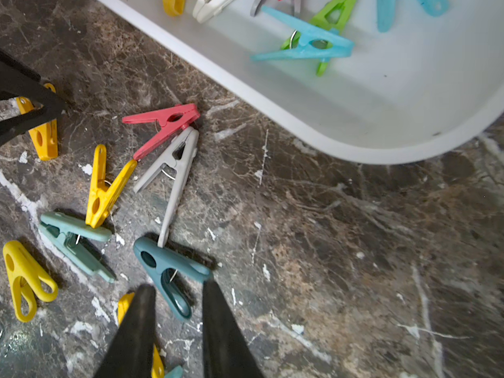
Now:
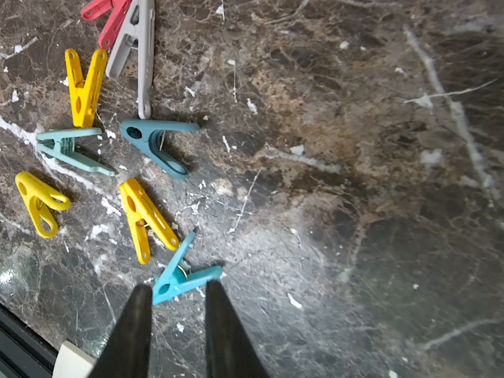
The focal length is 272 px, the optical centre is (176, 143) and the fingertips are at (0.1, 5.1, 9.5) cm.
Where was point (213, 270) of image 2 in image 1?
out of view
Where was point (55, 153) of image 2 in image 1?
[58, 243]
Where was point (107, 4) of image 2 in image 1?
[151, 121]
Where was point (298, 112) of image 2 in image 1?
[307, 296]
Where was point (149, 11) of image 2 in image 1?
[193, 150]
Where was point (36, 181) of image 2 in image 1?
[26, 257]
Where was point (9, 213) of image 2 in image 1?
out of view
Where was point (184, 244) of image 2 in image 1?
out of view
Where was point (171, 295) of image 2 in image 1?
out of view
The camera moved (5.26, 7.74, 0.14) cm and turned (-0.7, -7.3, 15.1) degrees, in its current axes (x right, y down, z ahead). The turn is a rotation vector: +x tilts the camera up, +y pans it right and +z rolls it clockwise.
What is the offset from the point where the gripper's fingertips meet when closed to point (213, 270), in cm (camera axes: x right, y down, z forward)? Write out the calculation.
Same point in image 1: out of view, so can't triangulate
Depth by eye ≈ 17.8 cm
Right of the camera ≈ 2.4 cm
Down from the camera ≈ 7.8 cm
From the fingertips = (right, down, depth) - fingertips = (2.4, 7.8, 17.8) - (0.1, 5.1, 9.5) = (2.3, 2.7, 8.3) cm
If I closed now, would that point be between the fingertips? no
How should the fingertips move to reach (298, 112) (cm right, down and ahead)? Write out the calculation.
Same point in image 1: (307, 296)
Lens distortion: small, but non-square pixels can throw off triangulation
Depth by eye ≈ 15.8 cm
Right of the camera = (x - centre x) * depth / focal length = (298 - 176) * 15.8 / 272 = 7.1 cm
Down from the camera = (y - centre y) * depth / focal length = (112 - 143) * 15.8 / 272 = -1.8 cm
From the fingertips = (right, down, depth) - fingertips = (7.1, -1.8, 15.8) - (0.1, 5.1, 9.5) = (7.0, -6.9, 6.3) cm
If I closed now, would that point be between the fingertips? no
